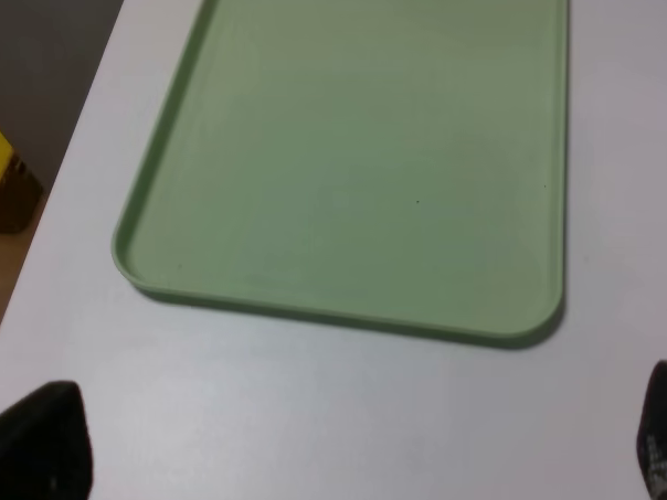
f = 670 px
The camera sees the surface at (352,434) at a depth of 13.9 in.
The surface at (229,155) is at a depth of 17.8 in.
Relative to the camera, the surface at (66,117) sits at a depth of 39.5 in.
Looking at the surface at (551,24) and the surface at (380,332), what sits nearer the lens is the surface at (380,332).
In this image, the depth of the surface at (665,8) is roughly 19.8 in.
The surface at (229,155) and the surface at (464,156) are 6.2 in apart.
